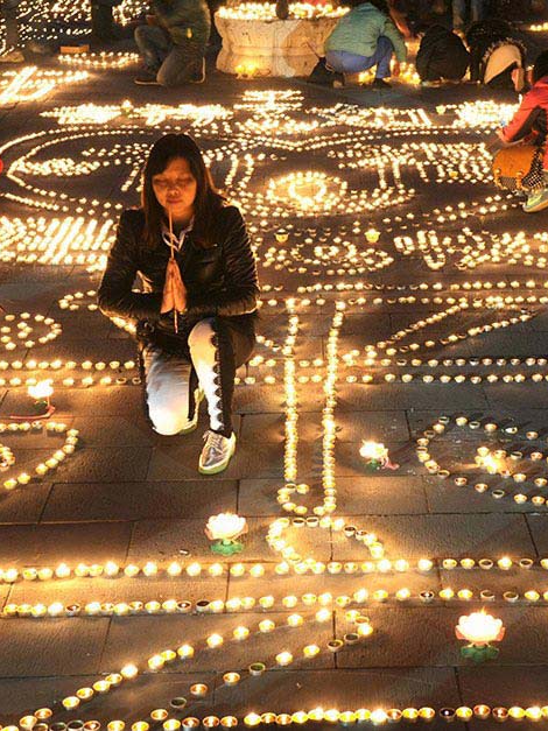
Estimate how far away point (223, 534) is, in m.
4.230
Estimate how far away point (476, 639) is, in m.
3.637
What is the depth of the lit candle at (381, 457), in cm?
485.2
